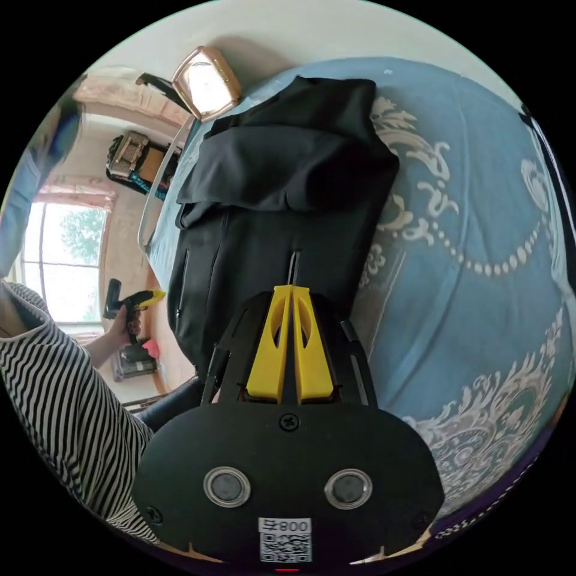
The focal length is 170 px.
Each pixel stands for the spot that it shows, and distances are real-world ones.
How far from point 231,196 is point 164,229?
850 millimetres

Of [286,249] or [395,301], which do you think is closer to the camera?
[395,301]

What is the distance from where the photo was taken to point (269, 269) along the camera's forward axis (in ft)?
1.16

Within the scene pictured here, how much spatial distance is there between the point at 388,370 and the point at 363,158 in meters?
0.36

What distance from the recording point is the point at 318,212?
0.943 ft

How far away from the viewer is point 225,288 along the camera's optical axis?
16.84 inches

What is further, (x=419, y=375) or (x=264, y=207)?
(x=264, y=207)

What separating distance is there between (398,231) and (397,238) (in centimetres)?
1.2

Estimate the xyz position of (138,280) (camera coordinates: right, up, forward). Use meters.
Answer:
(-3.668, 0.311, 3.083)

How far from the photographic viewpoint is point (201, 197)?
426 mm

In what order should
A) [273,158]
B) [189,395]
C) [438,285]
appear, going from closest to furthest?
[438,285]
[273,158]
[189,395]

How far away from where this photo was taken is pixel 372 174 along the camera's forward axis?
227 millimetres

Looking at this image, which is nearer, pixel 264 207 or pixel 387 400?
pixel 387 400

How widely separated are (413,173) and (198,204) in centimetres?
58.3

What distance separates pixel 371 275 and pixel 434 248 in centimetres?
11.2

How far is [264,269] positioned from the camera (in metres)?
0.36

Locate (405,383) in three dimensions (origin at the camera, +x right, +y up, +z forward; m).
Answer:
(0.183, -0.143, 0.206)

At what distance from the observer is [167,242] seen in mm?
794

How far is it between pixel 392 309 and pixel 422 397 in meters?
0.16

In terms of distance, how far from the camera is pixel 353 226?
25.0 cm

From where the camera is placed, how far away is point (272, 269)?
349mm

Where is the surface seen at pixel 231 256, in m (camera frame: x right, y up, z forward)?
(-0.153, 0.096, 0.418)

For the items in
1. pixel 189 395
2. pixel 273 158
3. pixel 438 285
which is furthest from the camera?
pixel 189 395
